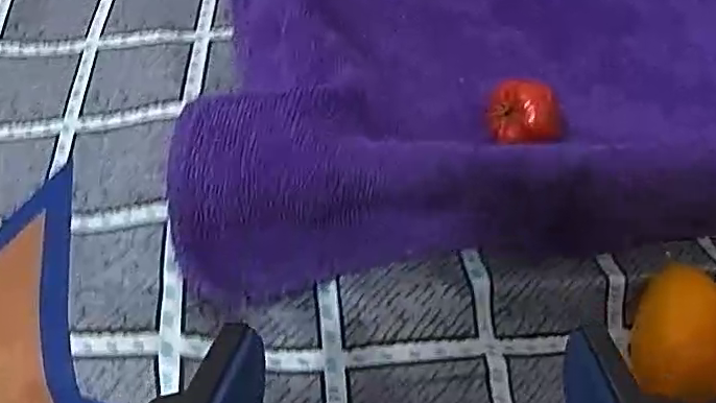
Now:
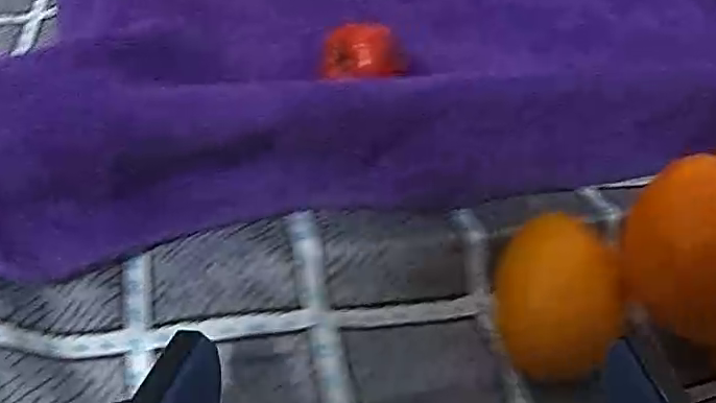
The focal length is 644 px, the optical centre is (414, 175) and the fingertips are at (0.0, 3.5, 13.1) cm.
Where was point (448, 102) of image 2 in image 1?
[612, 168]
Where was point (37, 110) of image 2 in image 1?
[246, 157]
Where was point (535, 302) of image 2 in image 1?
[666, 339]
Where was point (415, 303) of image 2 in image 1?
[566, 336]
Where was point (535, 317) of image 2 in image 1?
[666, 353]
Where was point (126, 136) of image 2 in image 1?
[338, 183]
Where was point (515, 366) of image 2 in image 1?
[647, 393]
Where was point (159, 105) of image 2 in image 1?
[369, 158]
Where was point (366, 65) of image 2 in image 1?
[532, 122]
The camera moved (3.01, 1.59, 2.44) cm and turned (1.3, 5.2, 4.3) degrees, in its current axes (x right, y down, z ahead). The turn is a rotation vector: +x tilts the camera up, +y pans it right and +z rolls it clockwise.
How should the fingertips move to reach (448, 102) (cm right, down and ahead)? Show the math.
Match in image 1: (612, 168)
Lens distortion: small
Corrected for the turn = (612, 168) rotated by (-1.3, -5.2, -4.3) degrees = (549, 170)
Parallax in x = 549 − 448 = 101 px
Pixels from centre = 549 − 414 = 135 px
Depth = (focal length × move right − pixels from centre × move ahead) / parallax = (644 × 3.01 − 135 × 2.44) / 101 = (1938.44 − 329.4) / 101 = 1609.04 / 101 = 15.9 cm
Right of the camera = (x − centre x) × depth / focal length = (448 − 414) × 15.9 / 644 = 0.8 cm
Down from the camera = (y − centre y) × depth / focal length = (102 − 175) × 15.9 / 644 = -1.8 cm
From the fingertips = (right, down, depth) − fingertips = (0.8, -1.8, 15.9) − (0.0, 3.5, 13.1) = (0.8, -5.3, 2.8) cm
Between the fingers? no
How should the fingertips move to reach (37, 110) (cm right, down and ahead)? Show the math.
Match in image 1: (246, 157)
Lens distortion: too large to triangulate
Depth ≈ 12.2 cm
Right of the camera ≈ -8.2 cm
Down from the camera ≈ -1.4 cm
From the fingertips = (right, down, depth) − fingertips = (-8.2, -1.4, 12.2) − (0.0, 3.5, 13.1) = (-8.2, -4.9, -0.9) cm
Between the fingers? no
